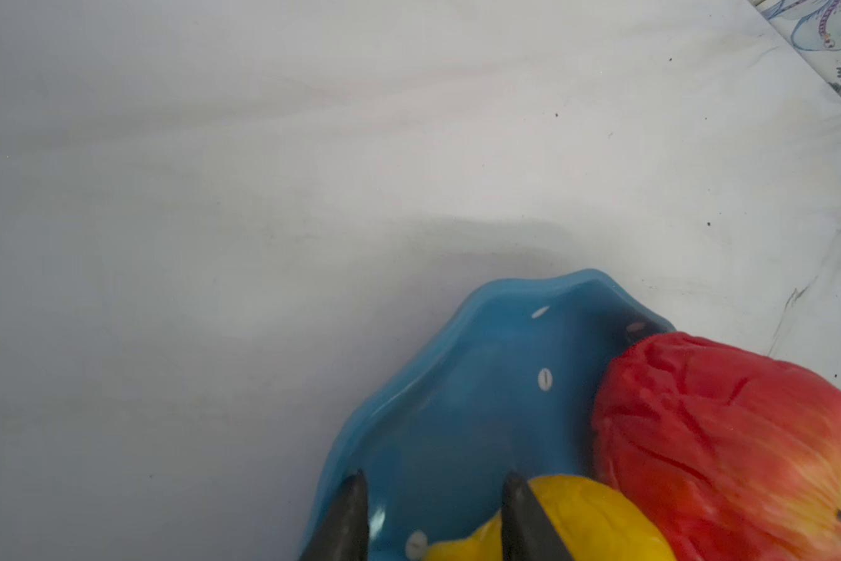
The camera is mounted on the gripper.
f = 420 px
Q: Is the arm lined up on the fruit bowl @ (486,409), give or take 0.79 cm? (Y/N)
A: N
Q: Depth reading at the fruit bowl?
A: It's about 13.2 cm away.
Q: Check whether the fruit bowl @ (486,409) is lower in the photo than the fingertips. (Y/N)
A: N.
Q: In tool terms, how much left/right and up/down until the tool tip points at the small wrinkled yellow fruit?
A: I'd say 3.9 cm right and 0.3 cm down.
